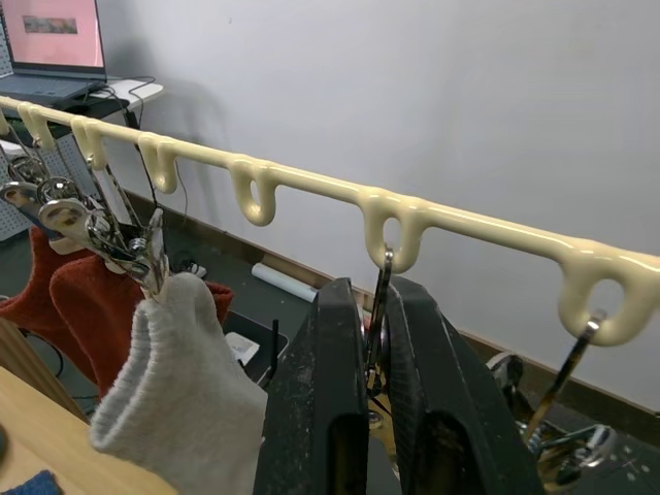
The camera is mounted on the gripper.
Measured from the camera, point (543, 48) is 0.662 m away.
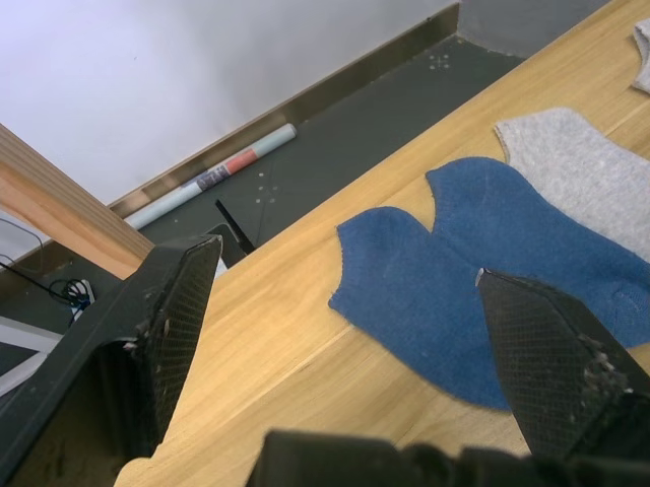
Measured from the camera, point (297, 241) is 0.342 m away.
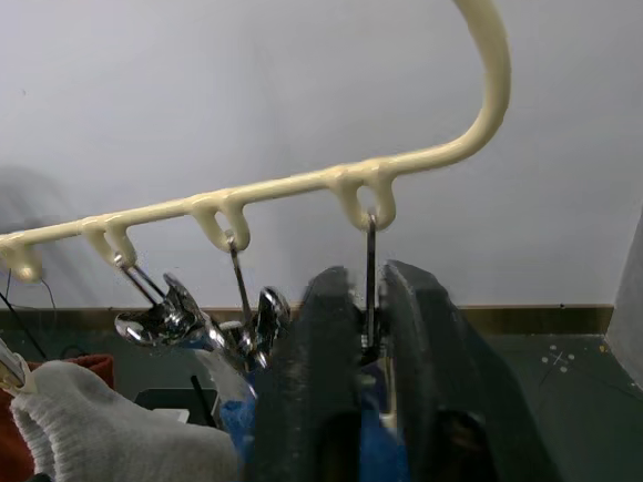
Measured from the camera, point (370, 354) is 0.086 m away.
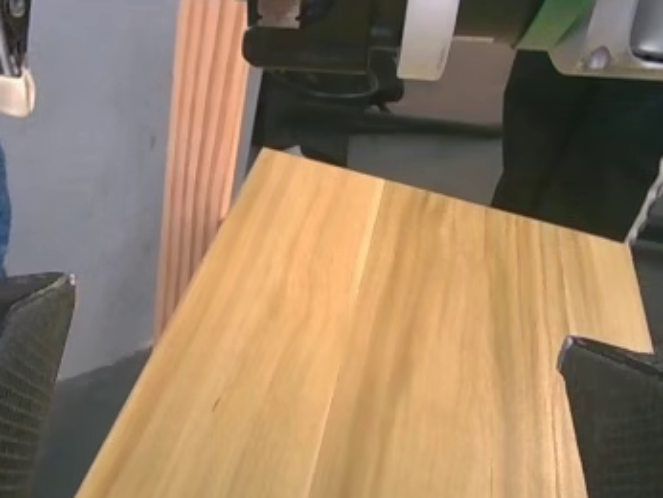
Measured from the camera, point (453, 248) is 0.518 m away.
